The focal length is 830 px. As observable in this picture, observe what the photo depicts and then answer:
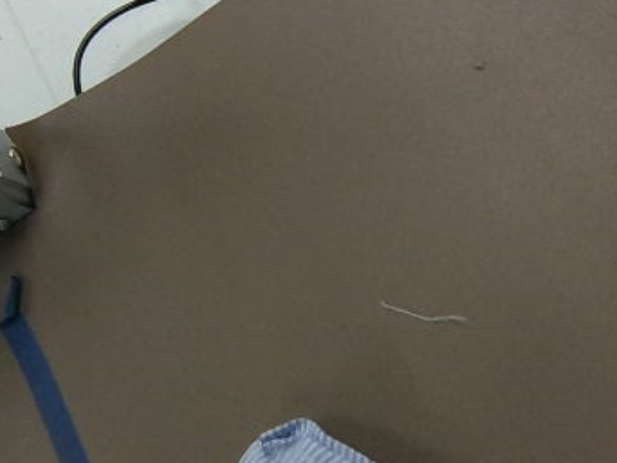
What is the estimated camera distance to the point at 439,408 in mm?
254

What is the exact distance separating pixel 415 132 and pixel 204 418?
0.117 metres

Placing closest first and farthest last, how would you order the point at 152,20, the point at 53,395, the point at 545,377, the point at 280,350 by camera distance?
the point at 545,377 < the point at 280,350 < the point at 53,395 < the point at 152,20

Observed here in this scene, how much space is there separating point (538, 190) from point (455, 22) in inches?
2.55

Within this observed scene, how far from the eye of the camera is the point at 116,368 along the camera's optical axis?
0.289 m

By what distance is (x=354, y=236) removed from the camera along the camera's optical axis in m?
0.273

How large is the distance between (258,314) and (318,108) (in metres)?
0.073

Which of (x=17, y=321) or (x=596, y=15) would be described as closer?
(x=596, y=15)

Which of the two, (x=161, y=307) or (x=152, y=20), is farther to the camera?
(x=152, y=20)

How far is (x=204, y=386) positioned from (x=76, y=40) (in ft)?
0.821

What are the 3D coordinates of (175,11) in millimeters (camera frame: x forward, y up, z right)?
(435, 115, -69)

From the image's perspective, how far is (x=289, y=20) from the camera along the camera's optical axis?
0.972ft

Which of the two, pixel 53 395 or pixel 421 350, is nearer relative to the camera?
pixel 421 350

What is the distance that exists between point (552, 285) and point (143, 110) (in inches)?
6.20

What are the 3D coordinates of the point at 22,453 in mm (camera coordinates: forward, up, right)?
(294, -77, -99)

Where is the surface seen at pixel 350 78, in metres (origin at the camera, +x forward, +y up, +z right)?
(0.285, 0.053, 0.015)

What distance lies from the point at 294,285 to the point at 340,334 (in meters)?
0.023

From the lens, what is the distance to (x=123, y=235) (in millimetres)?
298

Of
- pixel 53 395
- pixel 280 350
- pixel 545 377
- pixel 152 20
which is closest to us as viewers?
pixel 545 377

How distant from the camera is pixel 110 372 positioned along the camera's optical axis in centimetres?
29.0

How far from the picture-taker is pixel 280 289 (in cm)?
27.7

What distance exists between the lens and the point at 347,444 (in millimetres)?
260

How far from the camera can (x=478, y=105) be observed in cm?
26.9
